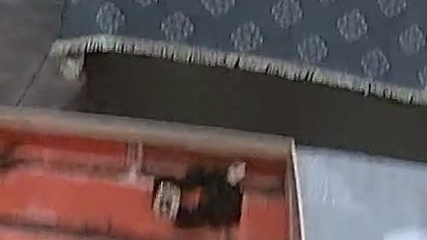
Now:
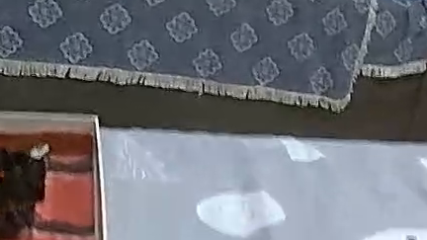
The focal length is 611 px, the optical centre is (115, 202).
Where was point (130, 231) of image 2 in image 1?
out of view
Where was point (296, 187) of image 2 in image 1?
out of view
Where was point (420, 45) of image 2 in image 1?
out of view
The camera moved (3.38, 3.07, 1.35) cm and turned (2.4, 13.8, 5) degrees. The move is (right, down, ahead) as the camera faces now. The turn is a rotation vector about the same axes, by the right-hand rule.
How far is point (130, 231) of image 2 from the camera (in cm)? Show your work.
Same point in image 1: out of view, so can't triangulate
Depth by eye ≈ 38.3 cm
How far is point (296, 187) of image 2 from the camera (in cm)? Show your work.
Same point in image 1: out of view, so can't triangulate
Depth by eye ≈ 44.4 cm
